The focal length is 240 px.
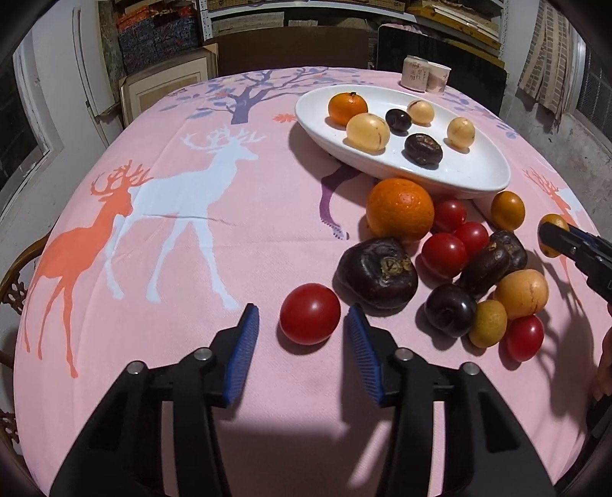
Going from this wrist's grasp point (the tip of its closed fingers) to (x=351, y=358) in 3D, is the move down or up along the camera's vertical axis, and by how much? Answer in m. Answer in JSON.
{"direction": "down", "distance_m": 0.021}

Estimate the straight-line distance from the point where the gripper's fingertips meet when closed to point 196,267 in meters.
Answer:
0.074

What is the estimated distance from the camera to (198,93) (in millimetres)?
393

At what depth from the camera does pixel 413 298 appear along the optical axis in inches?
5.18

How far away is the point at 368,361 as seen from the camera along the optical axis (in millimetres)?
80

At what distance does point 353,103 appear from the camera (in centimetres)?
21.6

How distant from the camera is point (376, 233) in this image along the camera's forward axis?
144mm

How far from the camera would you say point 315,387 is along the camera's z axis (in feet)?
0.339

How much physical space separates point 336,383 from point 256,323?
0.052 meters

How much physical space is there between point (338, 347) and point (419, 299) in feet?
0.194

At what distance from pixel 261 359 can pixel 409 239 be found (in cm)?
11.1

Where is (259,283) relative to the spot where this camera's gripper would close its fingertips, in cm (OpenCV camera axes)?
(-2.5, -1.6, 0.7)

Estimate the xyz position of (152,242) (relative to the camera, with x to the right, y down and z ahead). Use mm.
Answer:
(-114, -7, 154)

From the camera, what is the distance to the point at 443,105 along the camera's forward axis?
1.224 ft

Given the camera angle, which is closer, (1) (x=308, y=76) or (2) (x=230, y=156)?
(2) (x=230, y=156)

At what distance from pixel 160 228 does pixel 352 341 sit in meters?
0.160

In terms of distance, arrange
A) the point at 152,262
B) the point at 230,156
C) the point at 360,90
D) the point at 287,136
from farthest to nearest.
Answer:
the point at 360,90
the point at 287,136
the point at 230,156
the point at 152,262

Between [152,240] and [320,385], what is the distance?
0.507 feet

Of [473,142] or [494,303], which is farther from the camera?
[473,142]

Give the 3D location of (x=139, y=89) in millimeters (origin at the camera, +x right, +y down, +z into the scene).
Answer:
(-956, -956, 875)

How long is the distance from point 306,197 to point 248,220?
49 mm

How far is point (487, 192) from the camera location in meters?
0.145

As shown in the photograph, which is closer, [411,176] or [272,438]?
[272,438]

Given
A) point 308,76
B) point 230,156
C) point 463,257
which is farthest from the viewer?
point 308,76

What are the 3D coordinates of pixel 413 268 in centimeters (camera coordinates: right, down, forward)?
(6.4, 1.0, 12.6)

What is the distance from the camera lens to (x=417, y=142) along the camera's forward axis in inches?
7.54

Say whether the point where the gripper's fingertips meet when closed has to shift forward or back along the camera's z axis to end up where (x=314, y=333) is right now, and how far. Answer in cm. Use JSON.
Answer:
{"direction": "back", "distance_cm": 2.8}
